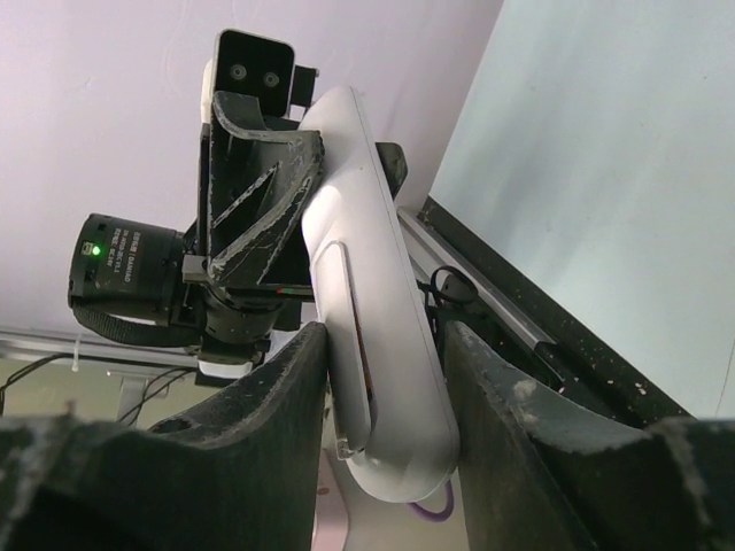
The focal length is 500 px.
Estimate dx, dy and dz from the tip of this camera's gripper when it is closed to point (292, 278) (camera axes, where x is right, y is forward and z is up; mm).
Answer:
(-38, 64, 16)

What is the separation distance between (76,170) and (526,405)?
2.120 feet

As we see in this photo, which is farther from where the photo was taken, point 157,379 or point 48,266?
point 157,379

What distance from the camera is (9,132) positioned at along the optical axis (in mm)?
561

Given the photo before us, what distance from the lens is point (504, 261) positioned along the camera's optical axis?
473mm

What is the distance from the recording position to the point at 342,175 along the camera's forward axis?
0.159 meters

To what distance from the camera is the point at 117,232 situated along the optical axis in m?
0.276

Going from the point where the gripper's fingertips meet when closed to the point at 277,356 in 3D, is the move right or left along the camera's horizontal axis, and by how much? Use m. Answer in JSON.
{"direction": "left", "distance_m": 0.027}

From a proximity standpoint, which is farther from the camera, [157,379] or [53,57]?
[157,379]

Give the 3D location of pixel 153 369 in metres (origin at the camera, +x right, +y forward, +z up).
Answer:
(-0.294, 0.690, -0.129)

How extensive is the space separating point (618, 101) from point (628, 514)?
0.399 m

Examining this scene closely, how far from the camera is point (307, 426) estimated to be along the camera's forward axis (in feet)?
0.329

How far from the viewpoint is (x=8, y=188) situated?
1.917 feet

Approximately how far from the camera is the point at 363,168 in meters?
0.159

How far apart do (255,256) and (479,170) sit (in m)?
0.403

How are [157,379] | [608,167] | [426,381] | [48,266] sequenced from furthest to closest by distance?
1. [157,379]
2. [48,266]
3. [608,167]
4. [426,381]

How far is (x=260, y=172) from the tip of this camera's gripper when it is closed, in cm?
9.5

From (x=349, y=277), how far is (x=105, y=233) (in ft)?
0.626

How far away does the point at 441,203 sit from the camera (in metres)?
0.607

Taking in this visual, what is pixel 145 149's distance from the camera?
60.3cm

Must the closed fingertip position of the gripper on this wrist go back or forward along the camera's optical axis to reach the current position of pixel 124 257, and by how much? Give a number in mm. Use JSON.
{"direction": "forward", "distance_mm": 123}

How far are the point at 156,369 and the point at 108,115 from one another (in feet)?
1.093

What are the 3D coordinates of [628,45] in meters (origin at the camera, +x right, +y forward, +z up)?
(0.201, 0.369, 0.177)

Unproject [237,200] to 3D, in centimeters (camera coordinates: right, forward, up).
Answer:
(-5.2, 20.0, 3.0)

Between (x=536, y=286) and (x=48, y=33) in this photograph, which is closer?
(x=536, y=286)

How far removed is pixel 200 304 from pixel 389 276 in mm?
191

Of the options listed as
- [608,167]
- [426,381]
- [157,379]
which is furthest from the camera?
[157,379]
